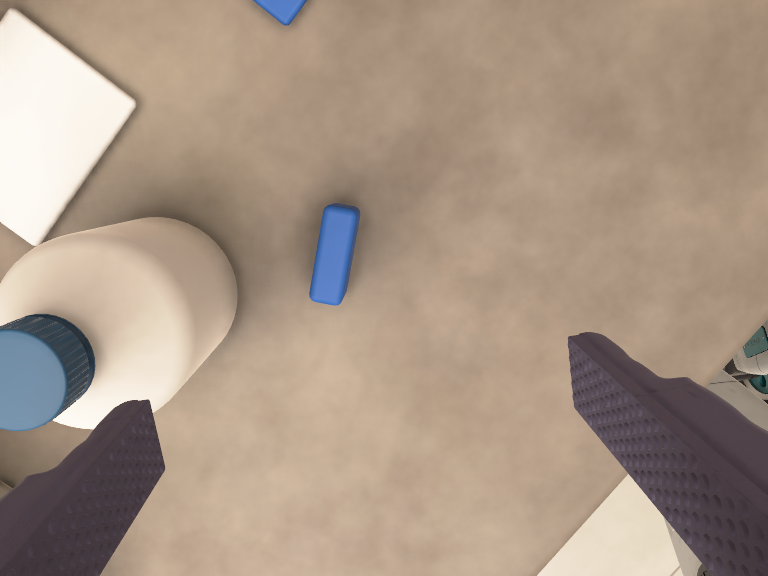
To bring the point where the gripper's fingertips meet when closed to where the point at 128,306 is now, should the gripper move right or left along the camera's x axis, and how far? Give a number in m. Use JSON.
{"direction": "left", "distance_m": 0.094}

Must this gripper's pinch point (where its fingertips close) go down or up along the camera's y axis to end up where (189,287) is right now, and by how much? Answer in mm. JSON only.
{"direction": "up", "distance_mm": 36}

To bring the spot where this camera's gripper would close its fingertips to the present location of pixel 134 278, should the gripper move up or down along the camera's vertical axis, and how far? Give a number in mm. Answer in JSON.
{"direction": "up", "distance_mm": 40}

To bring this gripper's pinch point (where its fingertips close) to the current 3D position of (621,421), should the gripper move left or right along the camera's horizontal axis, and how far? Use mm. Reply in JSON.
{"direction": "right", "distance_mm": 65}

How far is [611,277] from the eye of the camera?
1.248ft

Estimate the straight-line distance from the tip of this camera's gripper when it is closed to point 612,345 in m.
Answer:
0.08

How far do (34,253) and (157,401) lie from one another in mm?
78

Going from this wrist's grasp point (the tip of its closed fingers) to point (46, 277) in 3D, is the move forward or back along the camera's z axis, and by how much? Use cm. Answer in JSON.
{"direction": "forward", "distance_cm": 5.2}

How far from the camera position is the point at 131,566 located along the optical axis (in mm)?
408

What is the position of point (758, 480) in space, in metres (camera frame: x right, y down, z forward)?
(0.063, 0.032, 0.111)

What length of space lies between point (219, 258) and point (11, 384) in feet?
0.48

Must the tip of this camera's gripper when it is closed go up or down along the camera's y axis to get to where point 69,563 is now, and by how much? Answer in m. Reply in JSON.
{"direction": "down", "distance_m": 0.024}

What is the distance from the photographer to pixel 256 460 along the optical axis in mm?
397

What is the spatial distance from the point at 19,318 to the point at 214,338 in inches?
3.75

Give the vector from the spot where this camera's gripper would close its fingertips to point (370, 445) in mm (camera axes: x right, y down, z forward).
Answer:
(-2, 59, 191)

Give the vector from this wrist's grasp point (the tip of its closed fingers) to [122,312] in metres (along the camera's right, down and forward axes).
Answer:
(-0.096, -0.026, 0.052)

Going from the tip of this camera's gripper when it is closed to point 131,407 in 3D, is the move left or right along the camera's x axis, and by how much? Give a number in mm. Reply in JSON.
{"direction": "left", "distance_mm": 69}

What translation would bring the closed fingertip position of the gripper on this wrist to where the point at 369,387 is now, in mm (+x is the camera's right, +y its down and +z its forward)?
(-2, 23, 185)

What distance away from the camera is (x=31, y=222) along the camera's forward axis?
36.4 cm

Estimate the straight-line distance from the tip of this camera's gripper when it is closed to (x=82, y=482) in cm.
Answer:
8.3
